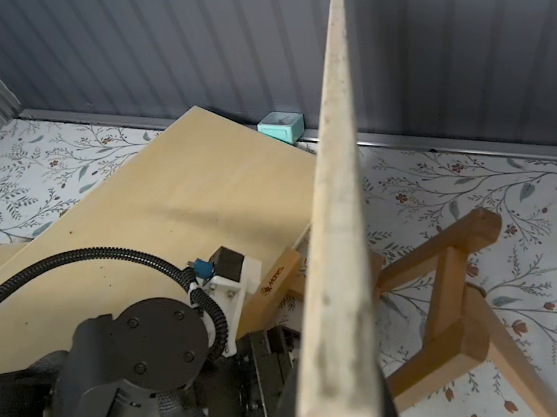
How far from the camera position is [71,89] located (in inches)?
32.02

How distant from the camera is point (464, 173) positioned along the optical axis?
1.765ft

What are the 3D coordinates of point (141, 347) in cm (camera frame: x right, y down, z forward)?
(-7.3, 7.1, 25.5)

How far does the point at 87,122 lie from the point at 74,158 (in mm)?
86

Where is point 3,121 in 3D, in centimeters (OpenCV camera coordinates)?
(-55.2, -17.6, 91.5)

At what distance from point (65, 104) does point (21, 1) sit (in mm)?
220

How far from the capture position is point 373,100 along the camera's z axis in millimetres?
579

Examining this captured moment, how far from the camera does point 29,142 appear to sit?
82.6 cm

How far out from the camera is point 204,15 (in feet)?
1.849

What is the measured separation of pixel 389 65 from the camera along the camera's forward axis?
52.0 cm

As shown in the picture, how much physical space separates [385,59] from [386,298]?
11.43 inches

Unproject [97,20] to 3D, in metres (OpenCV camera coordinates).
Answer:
(-0.273, -0.274, 0.644)

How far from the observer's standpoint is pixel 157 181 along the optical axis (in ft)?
1.950

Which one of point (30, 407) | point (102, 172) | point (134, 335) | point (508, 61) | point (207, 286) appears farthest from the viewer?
point (102, 172)

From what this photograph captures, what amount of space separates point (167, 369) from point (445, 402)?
0.297 meters

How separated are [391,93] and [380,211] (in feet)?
0.531

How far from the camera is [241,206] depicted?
21.79 inches

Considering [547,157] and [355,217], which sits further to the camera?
[547,157]

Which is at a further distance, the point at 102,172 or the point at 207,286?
the point at 102,172

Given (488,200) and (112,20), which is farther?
(112,20)

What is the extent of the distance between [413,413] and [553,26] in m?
0.421

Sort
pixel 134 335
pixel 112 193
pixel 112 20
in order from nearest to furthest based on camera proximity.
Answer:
pixel 134 335, pixel 112 193, pixel 112 20

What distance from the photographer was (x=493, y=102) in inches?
19.94
